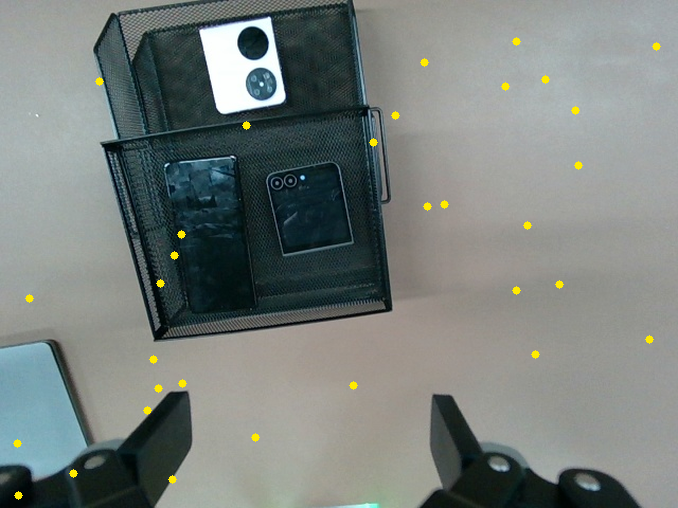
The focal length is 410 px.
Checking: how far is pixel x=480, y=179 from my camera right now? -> The camera is 53.2 centimeters from pixel x=480, y=179.
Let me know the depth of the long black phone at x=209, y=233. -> Estimated at 40.4 centimeters.
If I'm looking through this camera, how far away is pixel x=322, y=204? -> Roughly 39.5 centimeters from the viewpoint.
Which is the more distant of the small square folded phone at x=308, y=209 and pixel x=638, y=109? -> pixel x=638, y=109
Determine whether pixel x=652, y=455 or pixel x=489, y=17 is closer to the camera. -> Pixel x=489, y=17 is nearer.
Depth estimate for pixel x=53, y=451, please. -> 61.6 centimeters from the camera.
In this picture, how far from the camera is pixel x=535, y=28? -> Roughly 49.0 centimeters from the viewpoint.
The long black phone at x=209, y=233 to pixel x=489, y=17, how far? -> The distance is about 41.5 centimeters.
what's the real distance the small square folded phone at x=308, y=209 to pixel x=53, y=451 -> About 57.4 centimeters, straight-line.
